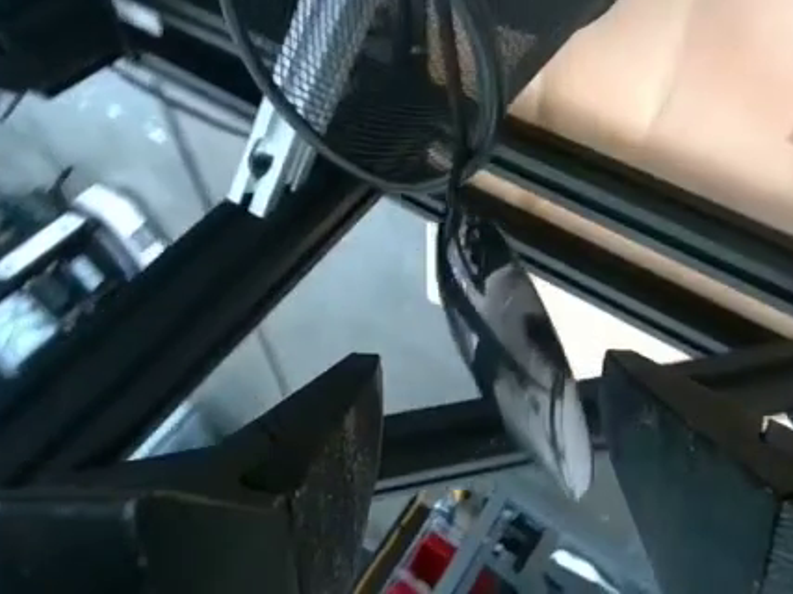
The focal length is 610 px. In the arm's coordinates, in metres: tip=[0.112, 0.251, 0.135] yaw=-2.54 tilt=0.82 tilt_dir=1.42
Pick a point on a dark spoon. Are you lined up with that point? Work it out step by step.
Dark spoon: pixel (506, 357)
Spot straight below the gripper: (765, 9)
Offset right in the picture ≈ -0.003 m
Offset up in the picture ≈ -0.013 m
Picture right, in the arm's axes = (cos(yaw), sin(yaw)) = (cos(-2.54), sin(-2.54)) = (-0.824, -0.566)
Picture up, in the arm's axes = (-sin(yaw), cos(yaw)) = (0.566, -0.824)
Move = offset right × picture right + offset up × picture up = -0.003 × (-0.824, -0.566) + (-0.013) × (0.566, -0.824) = (-0.005, 0.012) m
Goal = tip + move = (0.112, 0.251) + (-0.005, 0.012) = (0.107, 0.263) m
Length of the move = √((-0.005)² + 0.012²) = 0.013 m
Lined up (within 0.02 m)? 0.013 < 0.02, so yes
